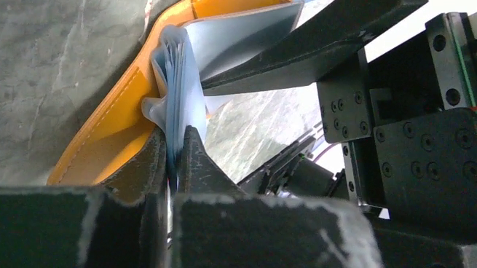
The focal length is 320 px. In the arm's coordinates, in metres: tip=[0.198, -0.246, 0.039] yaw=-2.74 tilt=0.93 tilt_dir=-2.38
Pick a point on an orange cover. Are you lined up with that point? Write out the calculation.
Orange cover: at (117, 115)
Going straight down, the gripper lands at: (179, 132)
Gap right in the image ≈ -0.015 m
Gap up in the image ≈ 0.008 m
Image right, in the arm's axes = (cos(yaw), sin(yaw)) = (cos(-2.74), sin(-2.74)) = (-0.920, -0.391)
Image up, in the arm's axes = (-sin(yaw), cos(yaw)) = (0.391, -0.920)
Move = gap right × image right + gap up × image up = -0.015 × (-0.920, -0.391) + 0.008 × (0.391, -0.920) = (0.017, -0.001) m
New position = tip + move = (0.198, -0.246) + (0.017, -0.001) = (0.215, -0.247) m
Length of the move = √(0.017² + (-0.001)²) = 0.017 m
Lined up (within 0.02 m)? 0.017 < 0.02, so yes
